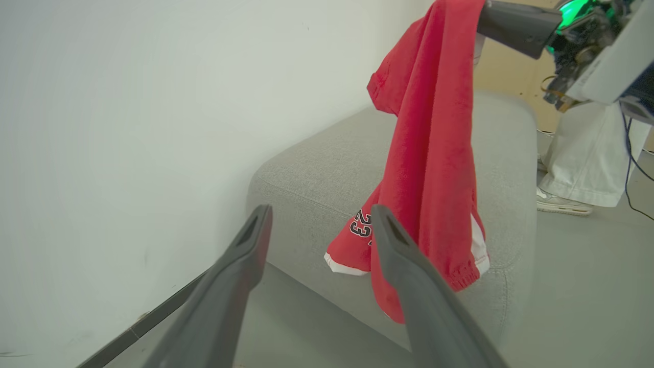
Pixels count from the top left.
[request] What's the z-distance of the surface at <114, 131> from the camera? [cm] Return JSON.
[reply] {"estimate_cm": 40.7}
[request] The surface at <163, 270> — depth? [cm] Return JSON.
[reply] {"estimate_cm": 56.0}
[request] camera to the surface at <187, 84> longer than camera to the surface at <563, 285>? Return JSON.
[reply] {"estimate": false}
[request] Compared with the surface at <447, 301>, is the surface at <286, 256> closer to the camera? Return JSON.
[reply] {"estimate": false}
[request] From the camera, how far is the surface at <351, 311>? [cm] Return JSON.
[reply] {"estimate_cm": 45.7}
